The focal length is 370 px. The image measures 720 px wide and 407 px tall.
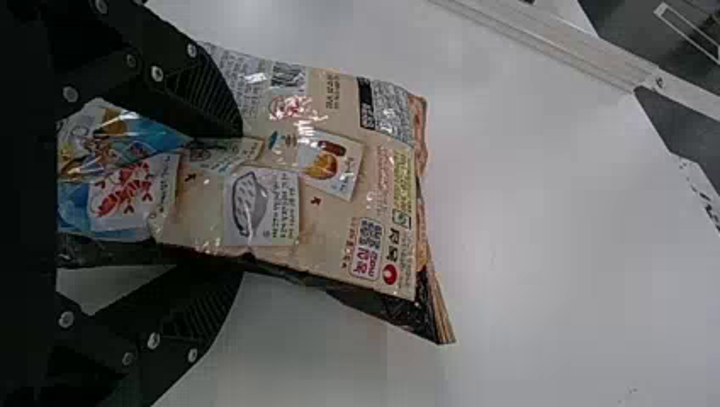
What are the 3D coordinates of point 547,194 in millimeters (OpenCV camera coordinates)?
(163, -7, 330)

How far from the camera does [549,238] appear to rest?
0.296 m

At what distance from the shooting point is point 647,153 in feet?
1.490

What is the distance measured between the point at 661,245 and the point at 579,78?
0.881 feet

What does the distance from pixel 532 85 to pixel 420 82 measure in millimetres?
171

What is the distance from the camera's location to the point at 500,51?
466 mm

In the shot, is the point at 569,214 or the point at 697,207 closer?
the point at 569,214

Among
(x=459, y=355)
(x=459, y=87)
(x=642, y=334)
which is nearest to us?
(x=459, y=355)

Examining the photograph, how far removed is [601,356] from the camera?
24.5 cm

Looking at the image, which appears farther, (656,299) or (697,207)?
(697,207)

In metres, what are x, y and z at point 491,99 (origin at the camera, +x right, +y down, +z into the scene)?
(0.134, -0.110, 0.393)

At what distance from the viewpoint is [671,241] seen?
35.7cm

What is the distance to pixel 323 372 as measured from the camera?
18.2cm

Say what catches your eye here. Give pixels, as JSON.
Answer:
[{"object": "bag", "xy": [331, 185]}]

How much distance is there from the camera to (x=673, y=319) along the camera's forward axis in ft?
0.958

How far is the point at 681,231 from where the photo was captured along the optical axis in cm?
37.6

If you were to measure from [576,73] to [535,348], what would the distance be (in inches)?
17.22

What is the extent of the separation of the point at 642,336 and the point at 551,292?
0.079 metres
